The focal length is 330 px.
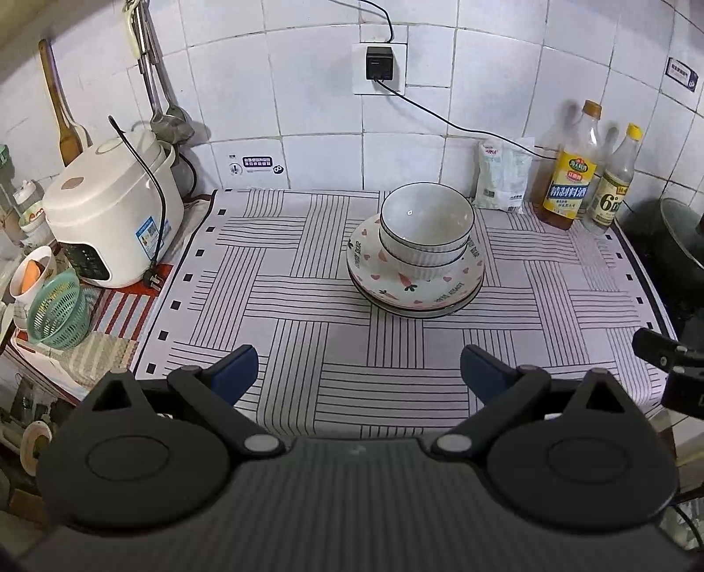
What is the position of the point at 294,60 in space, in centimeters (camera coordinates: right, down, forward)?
(-9.7, -34.7, 44.0)

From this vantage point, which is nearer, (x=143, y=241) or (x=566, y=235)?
(x=143, y=241)

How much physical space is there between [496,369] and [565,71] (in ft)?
1.898

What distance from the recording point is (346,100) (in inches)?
19.21

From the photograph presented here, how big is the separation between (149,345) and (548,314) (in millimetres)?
596

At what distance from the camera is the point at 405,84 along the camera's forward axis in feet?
1.499

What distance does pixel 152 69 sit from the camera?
0.405 metres

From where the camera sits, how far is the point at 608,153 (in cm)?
46.7

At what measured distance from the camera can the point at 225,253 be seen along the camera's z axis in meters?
0.523

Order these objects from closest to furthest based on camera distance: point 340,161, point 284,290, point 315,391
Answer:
1. point 315,391
2. point 284,290
3. point 340,161

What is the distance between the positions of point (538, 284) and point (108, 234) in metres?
0.667

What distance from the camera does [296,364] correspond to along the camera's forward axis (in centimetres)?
40.2

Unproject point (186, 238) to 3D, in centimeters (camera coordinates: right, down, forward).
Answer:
(-30.7, -7.2, 54.3)

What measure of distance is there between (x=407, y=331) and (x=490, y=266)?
0.185 metres

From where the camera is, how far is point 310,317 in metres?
0.446

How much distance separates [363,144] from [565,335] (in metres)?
0.461

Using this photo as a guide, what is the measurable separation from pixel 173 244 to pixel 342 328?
0.360m

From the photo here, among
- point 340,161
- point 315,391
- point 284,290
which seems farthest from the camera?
point 340,161

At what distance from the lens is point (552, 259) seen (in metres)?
0.506

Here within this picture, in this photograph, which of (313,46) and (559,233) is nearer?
(313,46)

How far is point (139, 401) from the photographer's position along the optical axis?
0.069 m

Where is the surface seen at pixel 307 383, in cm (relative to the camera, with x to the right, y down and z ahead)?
(-5.8, 12.8, 38.6)

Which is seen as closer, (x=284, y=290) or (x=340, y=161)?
(x=284, y=290)
